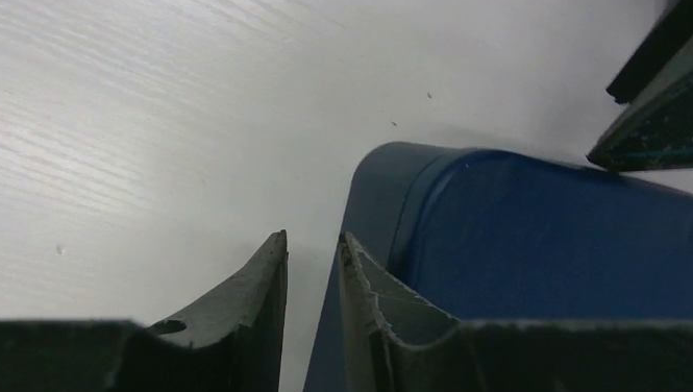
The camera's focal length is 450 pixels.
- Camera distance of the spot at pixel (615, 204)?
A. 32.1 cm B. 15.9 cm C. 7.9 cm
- B
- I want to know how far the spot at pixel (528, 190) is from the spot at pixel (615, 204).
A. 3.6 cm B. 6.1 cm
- A
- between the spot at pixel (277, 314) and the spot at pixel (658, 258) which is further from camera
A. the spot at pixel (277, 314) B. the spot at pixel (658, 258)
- B
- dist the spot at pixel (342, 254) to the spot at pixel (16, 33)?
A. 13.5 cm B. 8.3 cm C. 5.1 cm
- A
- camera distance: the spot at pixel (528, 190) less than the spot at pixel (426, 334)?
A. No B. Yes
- A
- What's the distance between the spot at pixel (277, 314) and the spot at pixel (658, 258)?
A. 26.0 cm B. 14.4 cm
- B
